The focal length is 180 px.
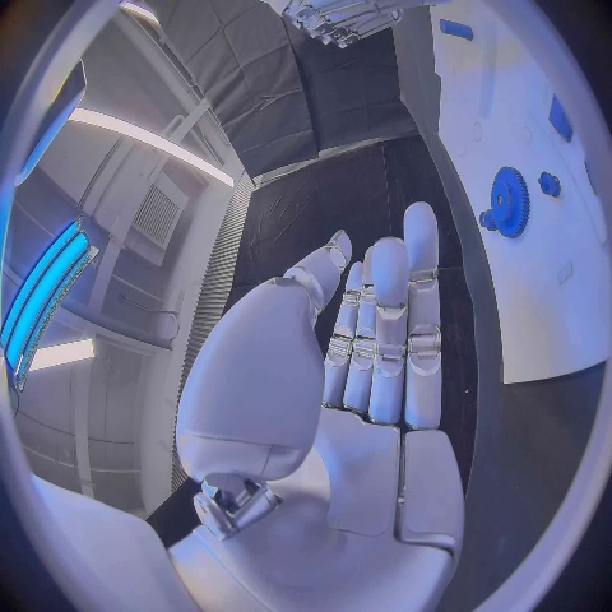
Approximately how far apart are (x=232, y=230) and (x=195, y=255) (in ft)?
1.801

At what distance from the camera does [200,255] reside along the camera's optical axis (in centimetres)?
143.4

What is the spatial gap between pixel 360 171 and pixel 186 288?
1626 mm

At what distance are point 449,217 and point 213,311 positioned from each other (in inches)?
58.19

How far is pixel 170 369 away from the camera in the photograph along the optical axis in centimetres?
118.8

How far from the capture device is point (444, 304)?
1.908ft

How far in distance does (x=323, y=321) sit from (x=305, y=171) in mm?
908

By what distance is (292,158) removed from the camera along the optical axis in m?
1.095

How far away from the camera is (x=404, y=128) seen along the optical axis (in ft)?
2.637

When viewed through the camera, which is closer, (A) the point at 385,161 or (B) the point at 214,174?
(A) the point at 385,161

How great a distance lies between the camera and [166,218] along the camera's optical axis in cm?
142.0

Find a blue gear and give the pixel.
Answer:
(510, 203)

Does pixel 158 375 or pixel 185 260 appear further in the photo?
pixel 185 260

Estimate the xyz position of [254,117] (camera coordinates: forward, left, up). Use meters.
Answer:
(0.852, 0.362, 1.015)

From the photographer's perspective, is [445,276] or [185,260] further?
[185,260]

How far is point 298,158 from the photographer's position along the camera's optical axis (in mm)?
1095

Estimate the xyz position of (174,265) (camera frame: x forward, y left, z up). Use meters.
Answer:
(1.600, 1.537, 0.390)

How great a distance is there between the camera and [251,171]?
3.912ft
